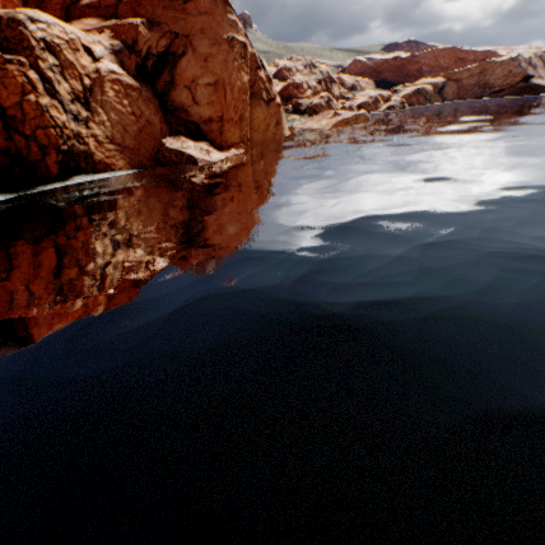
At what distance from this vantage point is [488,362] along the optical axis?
1017 centimetres

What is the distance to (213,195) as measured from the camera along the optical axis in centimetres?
2886

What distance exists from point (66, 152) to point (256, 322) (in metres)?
36.0

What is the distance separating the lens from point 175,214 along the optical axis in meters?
24.7

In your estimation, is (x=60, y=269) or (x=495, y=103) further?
(x=495, y=103)

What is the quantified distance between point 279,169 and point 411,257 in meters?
22.0

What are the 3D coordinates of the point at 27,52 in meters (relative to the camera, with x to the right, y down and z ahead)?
(-23.09, -20.62, 36.62)

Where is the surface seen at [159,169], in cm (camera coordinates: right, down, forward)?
(-1186, -1062, 4165)

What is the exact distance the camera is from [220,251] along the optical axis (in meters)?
18.1

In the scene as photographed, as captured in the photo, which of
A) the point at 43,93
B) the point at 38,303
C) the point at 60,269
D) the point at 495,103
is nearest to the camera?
the point at 38,303

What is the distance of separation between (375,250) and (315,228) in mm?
3925

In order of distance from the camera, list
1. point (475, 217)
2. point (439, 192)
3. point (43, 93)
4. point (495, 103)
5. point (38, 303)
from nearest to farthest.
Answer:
point (38, 303)
point (475, 217)
point (439, 192)
point (43, 93)
point (495, 103)

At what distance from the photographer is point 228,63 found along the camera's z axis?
50.0 meters

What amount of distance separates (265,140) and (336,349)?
51737 mm

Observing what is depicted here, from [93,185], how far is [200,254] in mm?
23932

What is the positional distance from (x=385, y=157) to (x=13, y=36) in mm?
36081

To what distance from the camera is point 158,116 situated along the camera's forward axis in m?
45.4

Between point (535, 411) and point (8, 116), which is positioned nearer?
point (535, 411)

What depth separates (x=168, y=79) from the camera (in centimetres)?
4865

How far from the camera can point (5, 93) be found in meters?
35.7

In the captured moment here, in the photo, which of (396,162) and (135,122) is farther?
(135,122)

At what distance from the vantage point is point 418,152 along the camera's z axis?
3859 centimetres

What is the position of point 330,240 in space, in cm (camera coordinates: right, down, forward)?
(248, -143, 1870)
